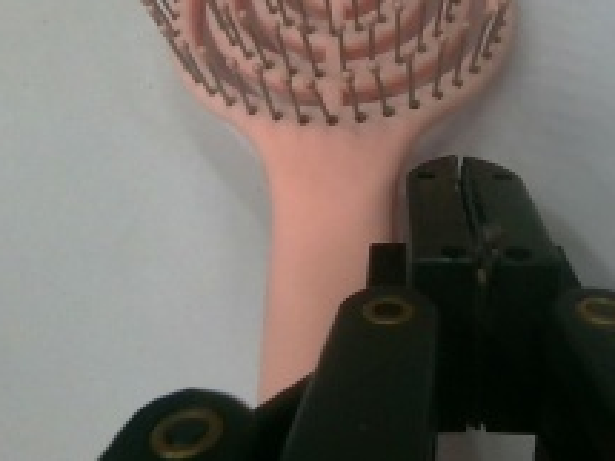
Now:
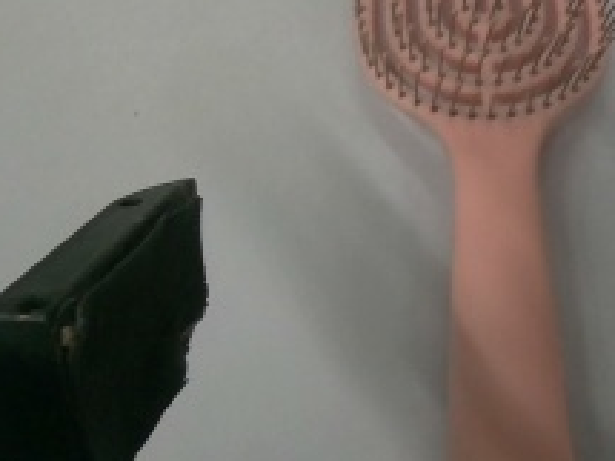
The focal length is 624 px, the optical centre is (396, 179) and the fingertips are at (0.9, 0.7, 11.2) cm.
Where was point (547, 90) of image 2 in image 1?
[420, 83]
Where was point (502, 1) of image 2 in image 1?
out of view
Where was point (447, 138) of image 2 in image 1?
[266, 151]
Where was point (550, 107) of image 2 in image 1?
[421, 107]
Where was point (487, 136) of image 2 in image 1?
[323, 148]
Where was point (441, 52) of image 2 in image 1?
[274, 33]
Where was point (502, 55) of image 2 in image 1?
[357, 36]
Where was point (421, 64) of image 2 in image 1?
[243, 49]
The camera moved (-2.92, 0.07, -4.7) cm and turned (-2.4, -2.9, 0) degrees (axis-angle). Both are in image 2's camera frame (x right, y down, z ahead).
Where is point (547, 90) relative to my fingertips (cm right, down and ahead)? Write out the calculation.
Same point in image 1: (420, 83)
Lens distortion: small
Without the rotation = (420, 83) rotated by (2.4, 2.9, 0) degrees = (452, 56)
Parallax in x = 452 − 547 = -95 px
Pixels from centre = 452 − 396 = 56 px
Depth = (focal length × move right − pixels from centre × move ahead) ÷ parallax = (624 × (-2.92) − 56 × (-4.7)) ÷ (-95) = (-1822.08 − (-263.2)) ÷ (-95) = -1558.88 ÷ (-95) = 16.4 cm
Right of the camera = (x − centre x) × depth ÷ focal length = (547 − 396) × 16.4 ÷ 624 = 4.0 cm
Down from the camera = (y − centre y) × depth ÷ focal length = (90 − 179) × 16.4 ÷ 624 = -2.3 cm
Offset = (right, down, depth) − fingertips = (4.0, -2.3, 16.4) − (0.9, 0.7, 11.2) = (3.1, -3.0, 5.2) cm
Between the fingers? no
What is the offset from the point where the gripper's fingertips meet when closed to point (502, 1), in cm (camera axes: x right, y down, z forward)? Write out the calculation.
Same point in image 1: out of view, so can't triangulate
Estimated depth ≈ 17.1 cm
Right of the camera = (x − centre x) × depth ÷ focal length = (502 − 396) × 17.1 ÷ 624 = 2.9 cm
Down from the camera = (y − centre y) × depth ÷ focal length = (1 − 179) × 17.1 ÷ 624 = -4.9 cm
Offset = (right, down, depth) − fingertips = (2.9, -4.9, 17.1) − (0.9, 0.7, 11.2) = (2.0, -5.6, 5.9) cm
Between the fingers? no
